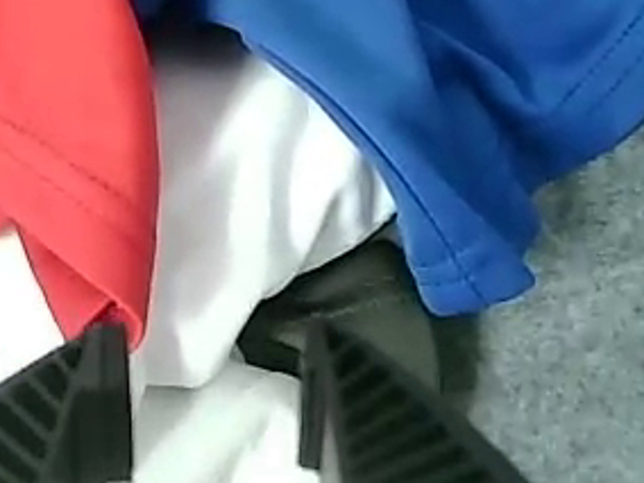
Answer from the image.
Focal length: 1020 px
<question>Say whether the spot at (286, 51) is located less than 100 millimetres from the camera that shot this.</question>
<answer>No</answer>
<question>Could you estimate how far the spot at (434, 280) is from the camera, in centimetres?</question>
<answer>Depth: 23.1 centimetres.</answer>
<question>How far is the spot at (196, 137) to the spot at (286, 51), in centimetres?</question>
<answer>Close to 2.7 centimetres.</answer>
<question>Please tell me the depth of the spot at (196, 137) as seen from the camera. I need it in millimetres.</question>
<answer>Estimated at 222 millimetres.</answer>
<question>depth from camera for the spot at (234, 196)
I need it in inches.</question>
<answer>Around 8.8 inches.</answer>
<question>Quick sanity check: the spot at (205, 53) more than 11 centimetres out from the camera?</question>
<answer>Yes</answer>
